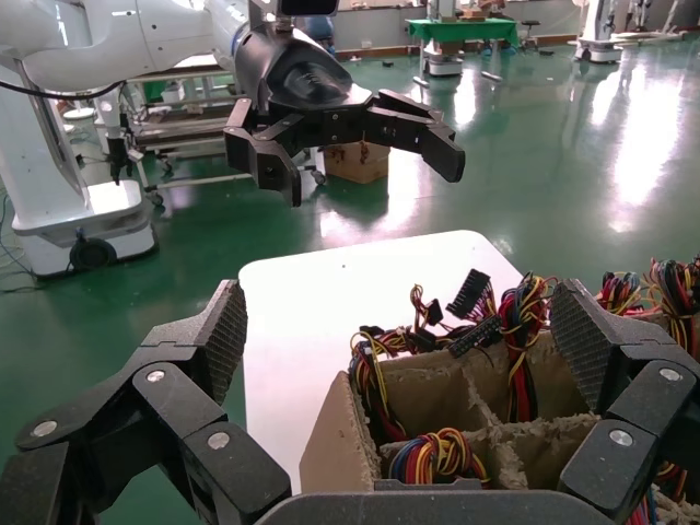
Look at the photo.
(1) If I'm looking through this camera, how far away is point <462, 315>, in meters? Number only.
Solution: 0.453
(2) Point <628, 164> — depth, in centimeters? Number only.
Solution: 295.2
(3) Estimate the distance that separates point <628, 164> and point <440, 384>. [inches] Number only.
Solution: 123.0
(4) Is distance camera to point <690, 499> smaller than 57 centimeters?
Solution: yes
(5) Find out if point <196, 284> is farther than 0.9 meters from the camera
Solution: yes
